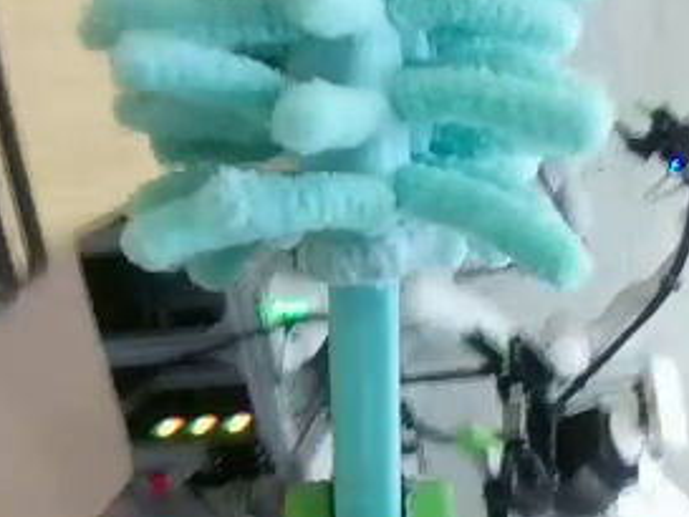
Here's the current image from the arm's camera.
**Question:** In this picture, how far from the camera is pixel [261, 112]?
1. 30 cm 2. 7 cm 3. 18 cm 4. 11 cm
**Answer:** 4

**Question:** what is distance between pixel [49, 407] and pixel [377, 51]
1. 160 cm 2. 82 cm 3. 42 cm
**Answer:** 2

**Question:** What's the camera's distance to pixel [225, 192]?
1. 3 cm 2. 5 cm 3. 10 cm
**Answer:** 3

